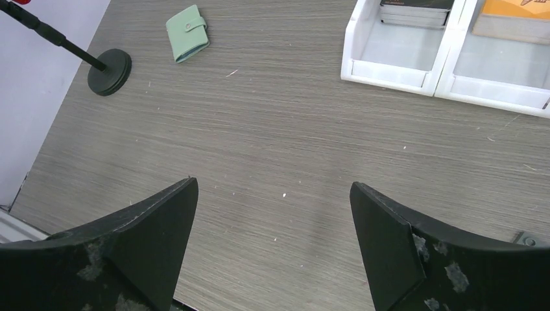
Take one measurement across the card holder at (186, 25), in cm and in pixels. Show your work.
Physical span ~ 7.9 cm
Edge pixels: (170, 42), (205, 23)
Span in pixels = sqrt((205 - 170)**2 + (42 - 23)**2) = 40 px
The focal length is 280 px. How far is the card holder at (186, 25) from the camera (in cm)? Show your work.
Distance from the camera = focal length * physical span / span in pixels = 280 * 7.9 / 40 = 55.3 cm
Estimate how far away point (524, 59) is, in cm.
34.2
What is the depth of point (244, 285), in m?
0.381
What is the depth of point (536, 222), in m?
0.297
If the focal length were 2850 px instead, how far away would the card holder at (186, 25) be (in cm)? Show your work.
Distance from the camera = focal length * physical span / span in pixels = 2850 * 7.9 / 40 = 562.9 cm
